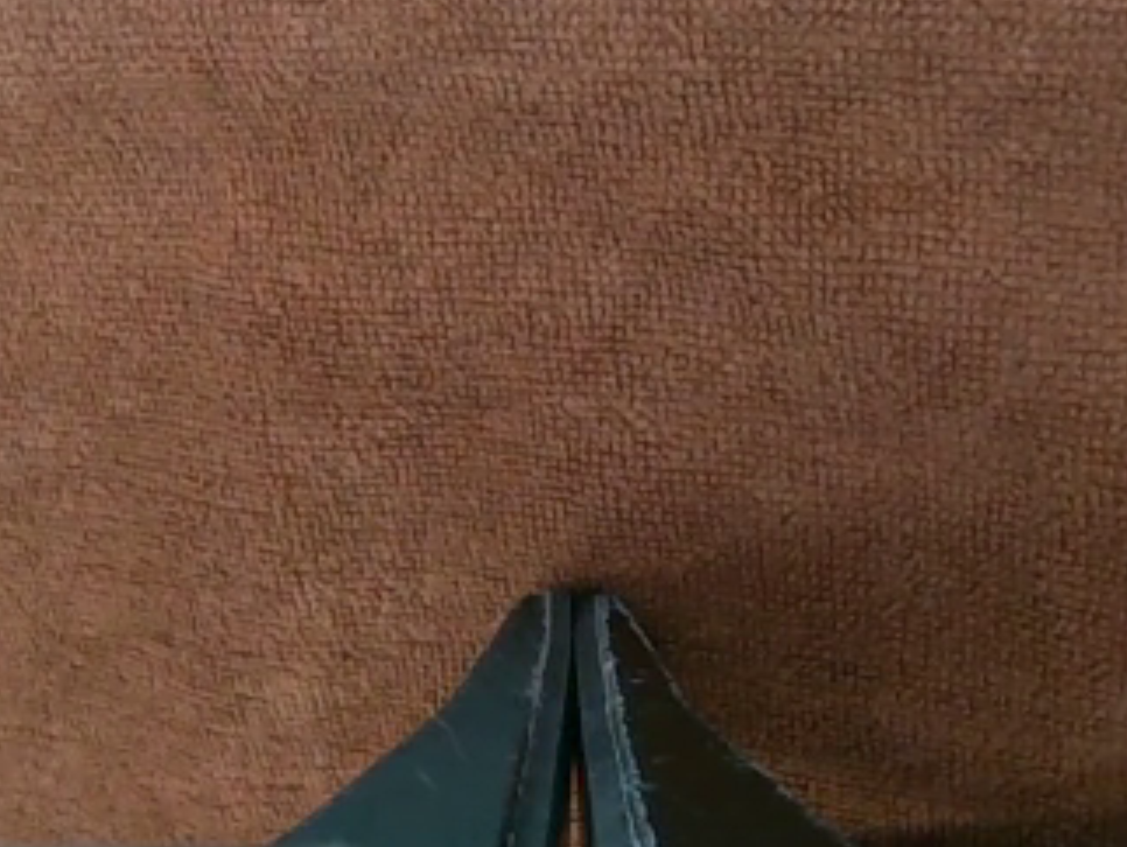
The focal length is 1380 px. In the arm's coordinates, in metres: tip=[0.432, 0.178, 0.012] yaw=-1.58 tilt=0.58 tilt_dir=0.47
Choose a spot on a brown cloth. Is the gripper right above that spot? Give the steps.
Brown cloth: at (33, 397)
Going straight down, the gripper lands at: (571, 628)
Error right in the picture ≈ -0.063 m
Error up in the picture ≈ 0.021 m
Picture right, in the arm's axes = (cos(yaw), sin(yaw)) = (cos(-1.58), sin(-1.58)) = (-0.009, -1.000)
Picture up, in the arm's axes = (-sin(yaw), cos(yaw)) = (1.000, -0.009)
Move = error right × picture right + error up × picture up = -0.063 × (-0.009, -1.000) + 0.021 × (1.000, -0.009) = (0.022, 0.063) m
Target = tip + move = (0.432, 0.178) + (0.022, 0.063) = (0.454, 0.241) m
Distance to move = √(0.022² + 0.063²) = 0.067 m
Lined up (within 0.02 m)? 0.067 ≥ 0.02, so no
